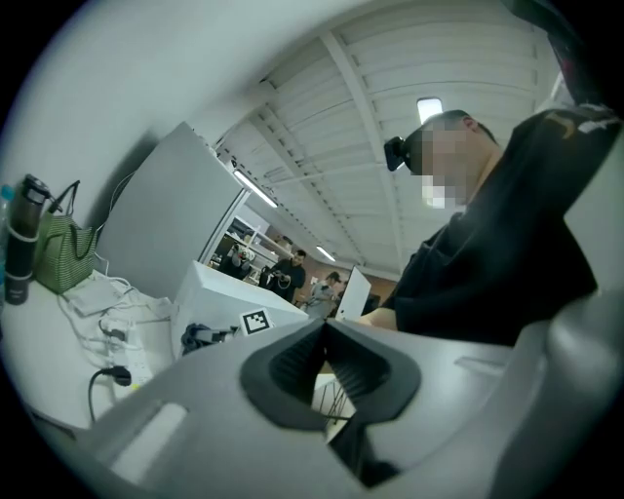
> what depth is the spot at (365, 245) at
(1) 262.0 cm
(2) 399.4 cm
(2) 399.4 cm
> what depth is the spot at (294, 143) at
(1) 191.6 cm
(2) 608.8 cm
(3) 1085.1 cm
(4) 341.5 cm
(1) 191.6 cm
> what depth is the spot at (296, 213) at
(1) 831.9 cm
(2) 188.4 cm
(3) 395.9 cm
(3) 395.9 cm
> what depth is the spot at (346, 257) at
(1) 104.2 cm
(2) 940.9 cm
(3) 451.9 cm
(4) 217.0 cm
(3) 451.9 cm
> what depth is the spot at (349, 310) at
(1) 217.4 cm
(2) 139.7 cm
(1) 217.4 cm
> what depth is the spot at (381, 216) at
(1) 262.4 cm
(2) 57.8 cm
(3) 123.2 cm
(1) 262.4 cm
